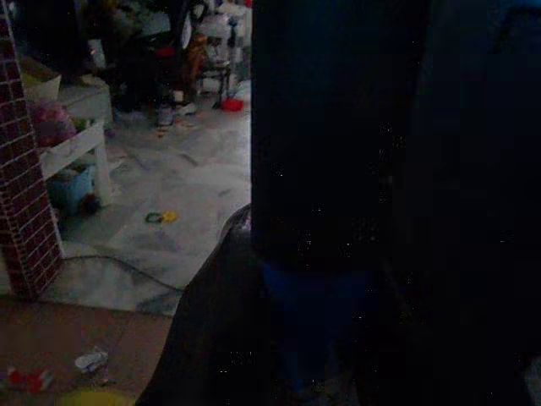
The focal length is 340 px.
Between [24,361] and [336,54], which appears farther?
[24,361]

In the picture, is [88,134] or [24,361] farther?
[88,134]

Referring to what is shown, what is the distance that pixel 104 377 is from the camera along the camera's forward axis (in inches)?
33.62

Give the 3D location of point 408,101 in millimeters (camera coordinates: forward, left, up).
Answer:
(61, -25, 17)

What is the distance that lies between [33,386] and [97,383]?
0.14 metres

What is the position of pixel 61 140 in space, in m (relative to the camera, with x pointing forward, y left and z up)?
(1.116, 0.691, 0.190)

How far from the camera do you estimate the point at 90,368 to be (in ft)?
2.81

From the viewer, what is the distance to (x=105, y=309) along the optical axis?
1020 mm

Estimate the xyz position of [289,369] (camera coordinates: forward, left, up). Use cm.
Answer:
(6.9, -0.4, -3.4)

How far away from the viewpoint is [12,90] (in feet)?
2.75

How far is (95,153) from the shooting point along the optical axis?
1.33 metres

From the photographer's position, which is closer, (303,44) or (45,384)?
(303,44)

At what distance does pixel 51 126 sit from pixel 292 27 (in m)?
1.26

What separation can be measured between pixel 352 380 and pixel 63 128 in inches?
50.78

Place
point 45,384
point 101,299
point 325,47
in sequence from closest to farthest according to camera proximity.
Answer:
point 325,47, point 45,384, point 101,299

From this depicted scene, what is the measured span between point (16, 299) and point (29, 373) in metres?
0.27

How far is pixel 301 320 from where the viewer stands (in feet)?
0.21

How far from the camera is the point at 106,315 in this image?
3.303ft

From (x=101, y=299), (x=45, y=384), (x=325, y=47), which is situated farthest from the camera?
(x=101, y=299)

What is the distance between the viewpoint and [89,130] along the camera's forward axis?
1.26 metres

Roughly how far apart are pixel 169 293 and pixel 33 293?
1.265ft

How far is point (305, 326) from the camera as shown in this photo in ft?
0.21
